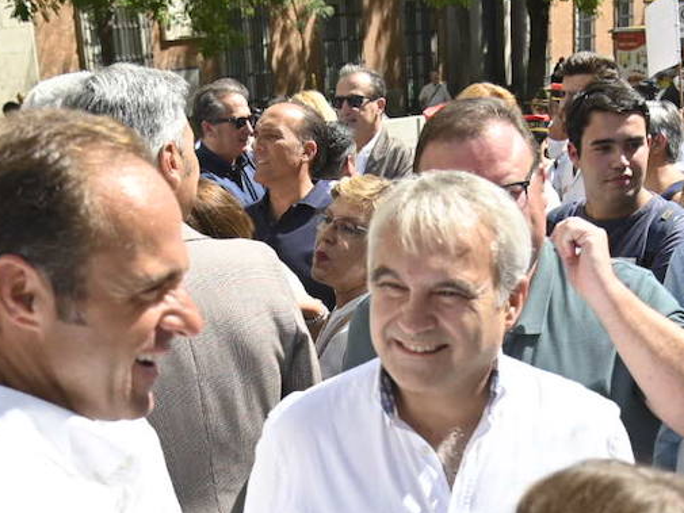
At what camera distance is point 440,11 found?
28.3m

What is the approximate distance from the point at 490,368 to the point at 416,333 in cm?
20

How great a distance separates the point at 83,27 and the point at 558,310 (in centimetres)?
1872

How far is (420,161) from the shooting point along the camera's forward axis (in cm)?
398

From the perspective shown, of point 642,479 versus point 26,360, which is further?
point 26,360

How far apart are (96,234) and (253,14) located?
2131 centimetres

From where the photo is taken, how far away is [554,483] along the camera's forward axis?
1.39m

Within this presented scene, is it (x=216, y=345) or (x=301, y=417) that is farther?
(x=216, y=345)

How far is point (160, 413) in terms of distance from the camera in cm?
298

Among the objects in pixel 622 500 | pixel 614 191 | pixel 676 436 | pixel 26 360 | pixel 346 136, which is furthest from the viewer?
pixel 346 136

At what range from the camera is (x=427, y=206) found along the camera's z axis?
2437 mm

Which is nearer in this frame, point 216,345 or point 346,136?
point 216,345

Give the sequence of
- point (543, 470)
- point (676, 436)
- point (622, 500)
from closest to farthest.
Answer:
1. point (622, 500)
2. point (543, 470)
3. point (676, 436)

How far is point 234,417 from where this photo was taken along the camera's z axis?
3.04m

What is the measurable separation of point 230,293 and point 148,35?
20.1 metres

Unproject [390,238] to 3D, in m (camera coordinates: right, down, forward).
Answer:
(0.10, -0.03, 2.45)

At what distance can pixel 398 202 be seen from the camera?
8.14ft

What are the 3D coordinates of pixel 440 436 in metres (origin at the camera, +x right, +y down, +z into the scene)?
(0.19, 0.35, 2.46)

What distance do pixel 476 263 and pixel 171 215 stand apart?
693 millimetres

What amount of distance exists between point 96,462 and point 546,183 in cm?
222

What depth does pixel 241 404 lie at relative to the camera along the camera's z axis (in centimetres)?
304

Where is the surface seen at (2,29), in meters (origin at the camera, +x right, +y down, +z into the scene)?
(-5.00, -3.32, 19.67)

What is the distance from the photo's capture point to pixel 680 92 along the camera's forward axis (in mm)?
12281
